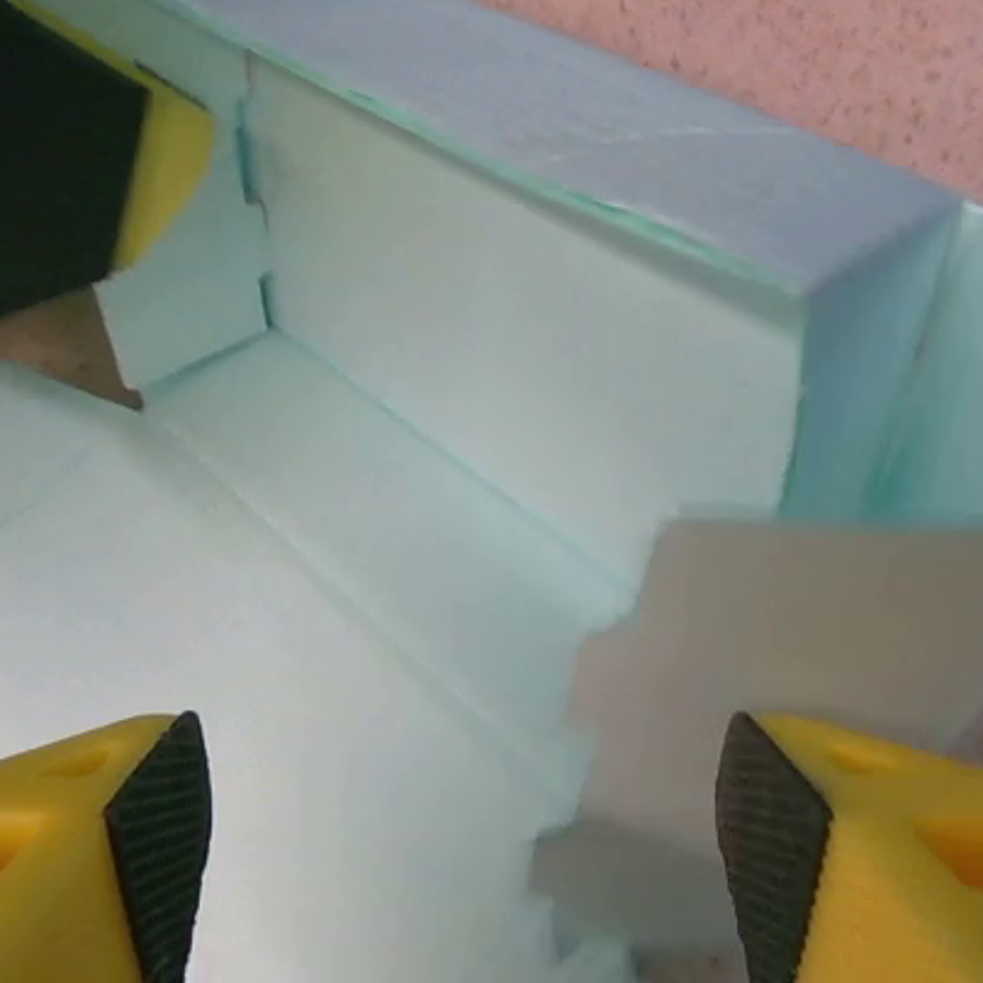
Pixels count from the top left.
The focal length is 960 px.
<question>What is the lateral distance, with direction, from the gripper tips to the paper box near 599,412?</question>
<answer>0.024 m to the right</answer>
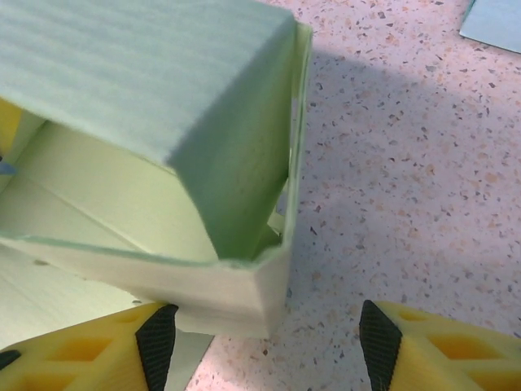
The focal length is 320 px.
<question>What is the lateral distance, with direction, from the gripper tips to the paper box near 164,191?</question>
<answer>0.050 m to the left</answer>
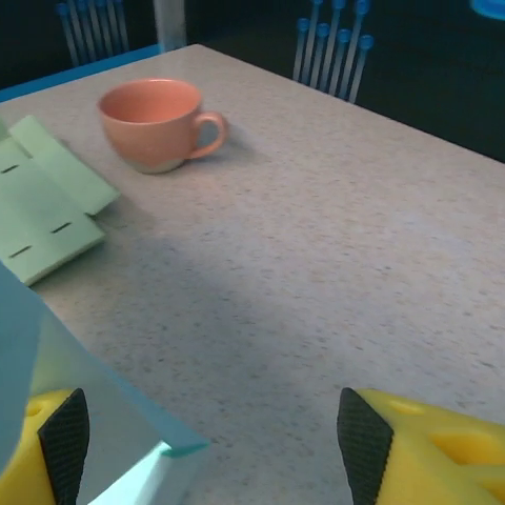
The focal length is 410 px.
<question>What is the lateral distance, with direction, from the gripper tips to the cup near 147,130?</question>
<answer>0.064 m to the left</answer>
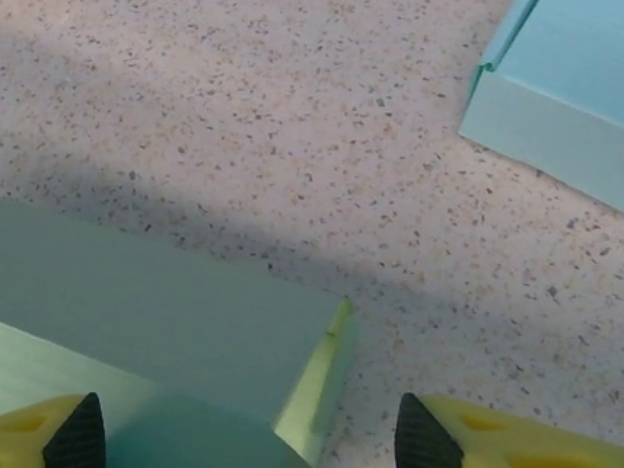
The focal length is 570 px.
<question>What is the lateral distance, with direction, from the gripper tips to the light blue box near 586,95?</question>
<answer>0.127 m to the right</answer>
